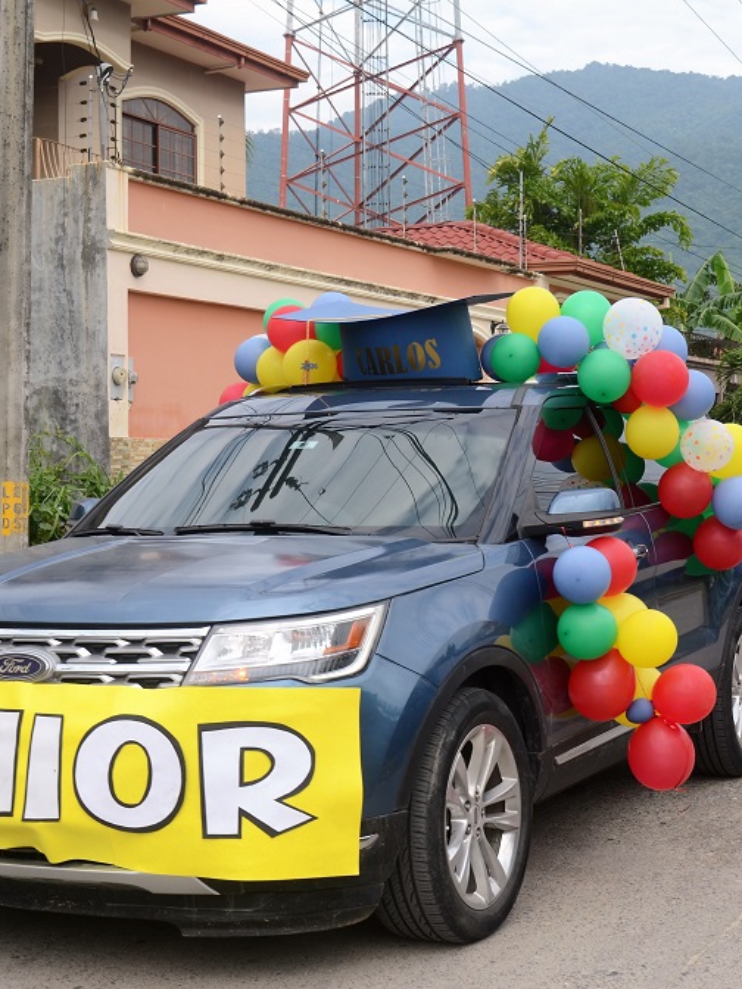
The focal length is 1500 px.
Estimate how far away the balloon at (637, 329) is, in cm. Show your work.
Edges: (633, 297), (633, 360)
Real size ≈ 25.7 cm
Size in pixels = 360 - 297 = 63 px
Distance from the camera = focal length × real size / size in pixels = 1500 × 25.7 / 63 = 611.9 cm
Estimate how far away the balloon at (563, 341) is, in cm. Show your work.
Edges: (535, 341), (590, 341)
Real size ≈ 22.0 cm
Size in pixels = 590 - 535 = 55 px
Distance from the camera = focal length × real size / size in pixels = 1500 × 22.0 / 55 = 600.0 cm
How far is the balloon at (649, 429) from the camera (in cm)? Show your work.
Edges: (624, 432), (680, 432)
Real size ≈ 23.1 cm
Size in pixels = 680 - 624 = 56 px
Distance from the camera = focal length × real size / size in pixels = 1500 × 23.1 / 56 = 618.8 cm
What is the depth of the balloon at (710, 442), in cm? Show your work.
Edges: (707, 418), (707, 474)
Real size ≈ 23.3 cm
Size in pixels = 474 - 418 = 56 px
Distance from the camera = focal length × real size / size in pixels = 1500 × 23.3 / 56 = 624.1 cm
